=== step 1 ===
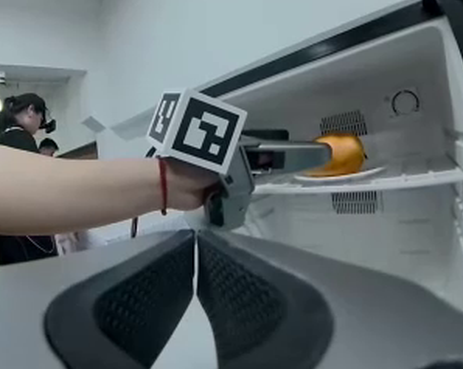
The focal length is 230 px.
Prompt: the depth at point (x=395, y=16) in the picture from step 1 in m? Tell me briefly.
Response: 0.180 m.

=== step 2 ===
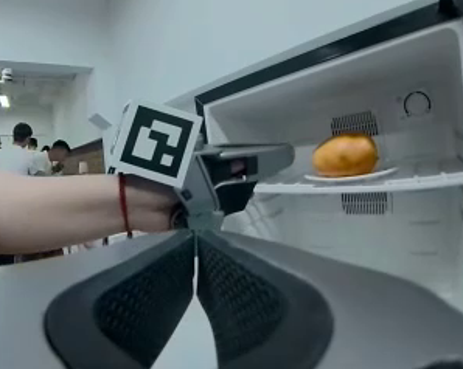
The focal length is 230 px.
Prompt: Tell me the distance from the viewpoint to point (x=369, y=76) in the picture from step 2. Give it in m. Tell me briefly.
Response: Depth: 0.286 m.

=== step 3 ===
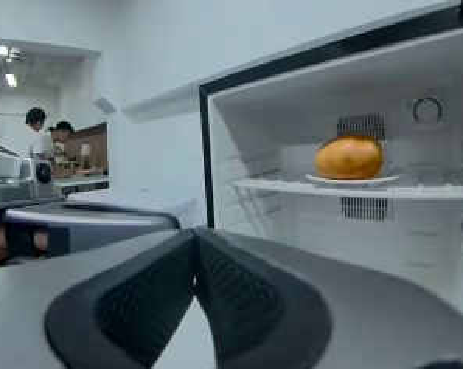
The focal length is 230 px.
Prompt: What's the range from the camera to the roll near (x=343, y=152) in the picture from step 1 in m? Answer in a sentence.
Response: I'd estimate 0.306 m.

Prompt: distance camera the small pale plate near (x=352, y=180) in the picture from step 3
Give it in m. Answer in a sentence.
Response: It's about 0.311 m away.

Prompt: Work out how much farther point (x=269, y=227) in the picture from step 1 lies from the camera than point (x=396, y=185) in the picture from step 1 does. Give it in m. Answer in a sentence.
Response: The gap is 0.298 m.

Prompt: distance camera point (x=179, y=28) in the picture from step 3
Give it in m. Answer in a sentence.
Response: It's 1.398 m away.

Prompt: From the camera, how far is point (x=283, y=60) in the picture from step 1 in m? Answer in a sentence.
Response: I'd say 0.268 m.

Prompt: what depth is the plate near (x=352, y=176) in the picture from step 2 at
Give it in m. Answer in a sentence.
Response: The depth is 0.317 m.

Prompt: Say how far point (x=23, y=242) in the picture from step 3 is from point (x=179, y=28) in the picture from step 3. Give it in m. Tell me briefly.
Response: approx 1.745 m

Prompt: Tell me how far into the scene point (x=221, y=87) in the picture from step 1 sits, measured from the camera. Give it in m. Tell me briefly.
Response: Roughly 0.340 m from the viewpoint.

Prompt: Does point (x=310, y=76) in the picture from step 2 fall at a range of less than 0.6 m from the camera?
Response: yes

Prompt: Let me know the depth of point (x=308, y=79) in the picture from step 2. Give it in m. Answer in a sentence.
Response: That's 0.290 m.

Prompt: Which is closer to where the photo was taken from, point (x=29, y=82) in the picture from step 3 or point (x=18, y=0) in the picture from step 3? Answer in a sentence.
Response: The nearer one is point (x=18, y=0) in the picture from step 3.

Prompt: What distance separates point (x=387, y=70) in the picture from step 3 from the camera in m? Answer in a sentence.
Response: I'd say 0.242 m.

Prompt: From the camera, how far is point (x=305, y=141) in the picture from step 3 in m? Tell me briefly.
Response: 0.512 m or so.

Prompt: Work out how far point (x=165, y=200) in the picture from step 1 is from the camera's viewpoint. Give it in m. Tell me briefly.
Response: 0.245 m or so.

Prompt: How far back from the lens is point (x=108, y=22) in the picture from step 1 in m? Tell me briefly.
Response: 1.829 m or so.

